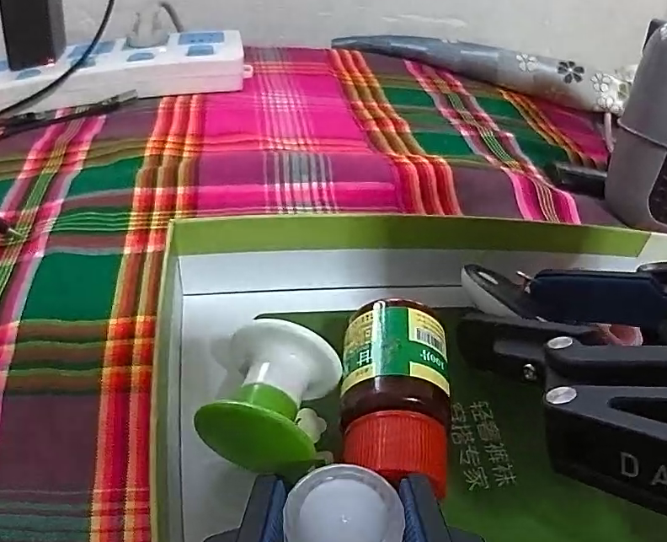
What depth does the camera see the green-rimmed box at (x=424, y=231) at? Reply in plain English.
The image puts the green-rimmed box at (x=424, y=231) at a depth of 185 millimeters.
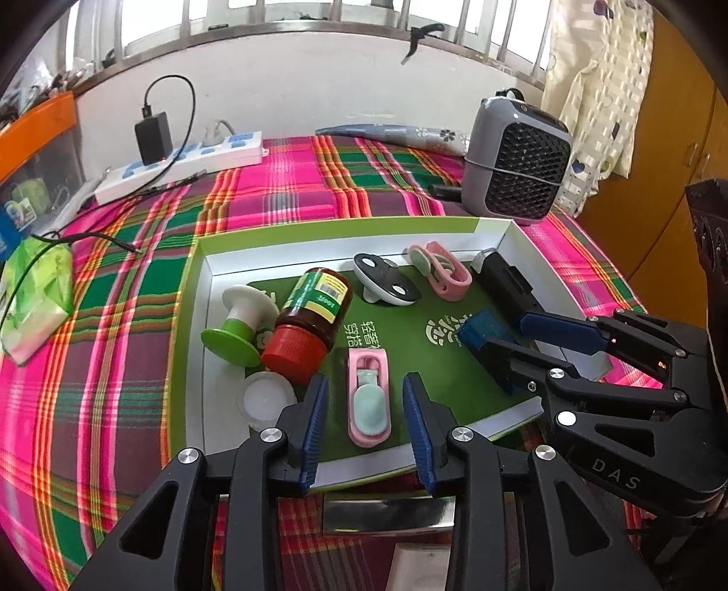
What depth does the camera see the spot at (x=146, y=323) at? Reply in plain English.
The image puts the spot at (x=146, y=323) at a depth of 146 millimeters.
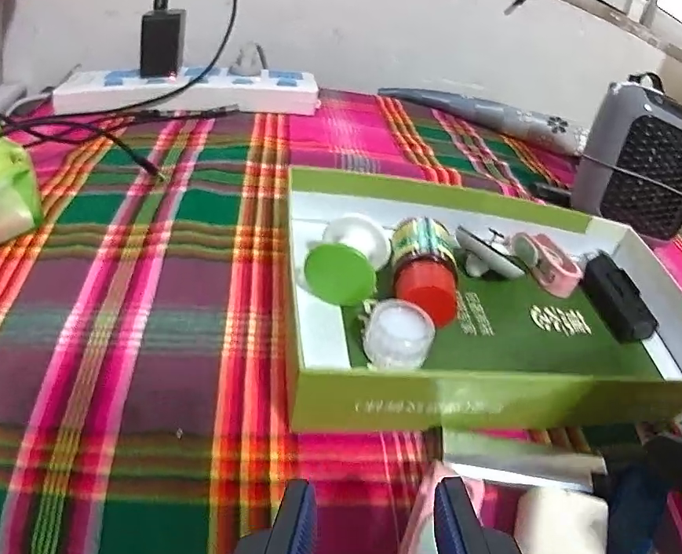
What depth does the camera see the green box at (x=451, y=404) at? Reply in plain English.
The image puts the green box at (x=451, y=404) at a depth of 166 millimeters.
